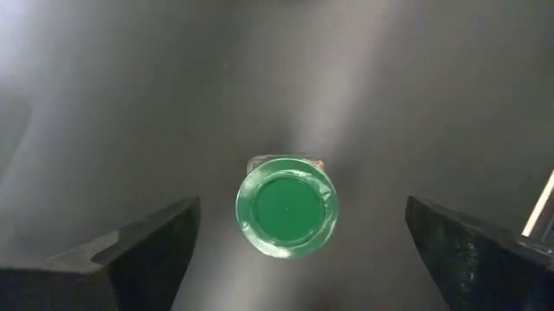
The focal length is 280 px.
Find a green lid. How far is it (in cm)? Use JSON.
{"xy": [287, 201], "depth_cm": 11.7}
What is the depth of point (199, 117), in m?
0.226
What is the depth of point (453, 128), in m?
0.221
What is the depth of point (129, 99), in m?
0.226
